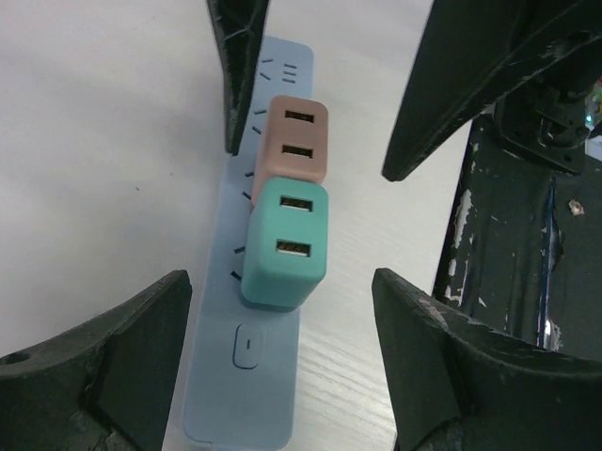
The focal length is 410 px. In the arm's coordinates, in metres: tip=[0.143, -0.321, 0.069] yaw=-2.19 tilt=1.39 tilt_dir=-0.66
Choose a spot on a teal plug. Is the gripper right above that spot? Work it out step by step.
Teal plug: pixel (287, 232)
Where the gripper would land: (281, 277)
Gap right in the image ≈ 0.000 m
Gap up in the image ≈ 0.011 m
Image right, in the arm's axes = (cos(yaw), sin(yaw)) = (cos(-2.19), sin(-2.19)) = (-0.580, -0.814)
Image up, in the arm's axes = (-sin(yaw), cos(yaw)) = (0.814, -0.580)
Move = gap right × image right + gap up × image up = 0.000 × (-0.580, -0.814) + 0.011 × (0.814, -0.580) = (0.009, -0.006) m
New position = tip + move = (0.143, -0.321) + (0.009, -0.006) = (0.152, -0.327) m
Length of the move = √(0.009² + (-0.006)²) = 0.011 m
Lined up (within 0.02 m)? 0.011 < 0.02, so yes
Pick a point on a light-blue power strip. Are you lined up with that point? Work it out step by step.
Light-blue power strip: pixel (240, 399)
Where the gripper would land: (281, 277)
Gap right in the image ≈ -0.010 m
Gap up in the image ≈ -0.039 m
Image right, in the arm's axes = (cos(yaw), sin(yaw)) = (cos(-2.19), sin(-2.19)) = (-0.580, -0.814)
Image up, in the arm's axes = (-sin(yaw), cos(yaw)) = (0.814, -0.580)
Move = gap right × image right + gap up × image up = -0.010 × (-0.580, -0.814) + (-0.039) × (0.814, -0.580) = (-0.026, 0.031) m
New position = tip + move = (0.143, -0.321) + (-0.026, 0.031) = (0.117, -0.290) m
Length of the move = √((-0.026)² + 0.031²) = 0.040 m
Lined up (within 0.02 m)? 0.040 ≥ 0.02, so no
